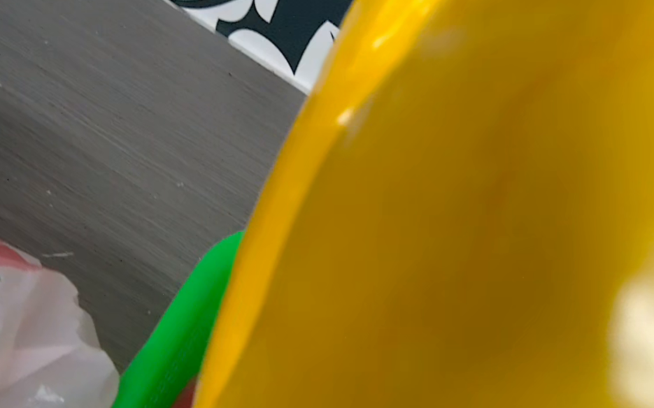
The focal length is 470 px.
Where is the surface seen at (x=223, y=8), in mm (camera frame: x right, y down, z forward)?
(-136, -235, 596)

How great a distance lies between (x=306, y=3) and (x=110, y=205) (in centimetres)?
32.5

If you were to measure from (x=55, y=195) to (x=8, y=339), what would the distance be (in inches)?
9.15

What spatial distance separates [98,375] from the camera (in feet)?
0.686

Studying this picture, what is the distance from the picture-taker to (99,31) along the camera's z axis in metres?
0.500

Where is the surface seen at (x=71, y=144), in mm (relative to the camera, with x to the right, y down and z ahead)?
(-236, -51, 412)

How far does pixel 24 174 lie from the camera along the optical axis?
0.377 m

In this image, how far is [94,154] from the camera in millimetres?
415

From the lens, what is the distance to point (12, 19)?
18.11 inches

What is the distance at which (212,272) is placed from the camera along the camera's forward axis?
0.295 meters

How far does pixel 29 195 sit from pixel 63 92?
0.118 m

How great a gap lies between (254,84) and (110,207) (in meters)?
0.235

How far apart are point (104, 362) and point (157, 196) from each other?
0.745 ft

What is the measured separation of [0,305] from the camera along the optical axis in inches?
7.06

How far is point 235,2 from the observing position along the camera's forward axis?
58.9 centimetres

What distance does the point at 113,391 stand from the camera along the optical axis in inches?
8.70

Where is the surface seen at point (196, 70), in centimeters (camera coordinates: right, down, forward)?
(-15.2, -14.3, 53.0)

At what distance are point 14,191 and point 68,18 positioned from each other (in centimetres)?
22.1
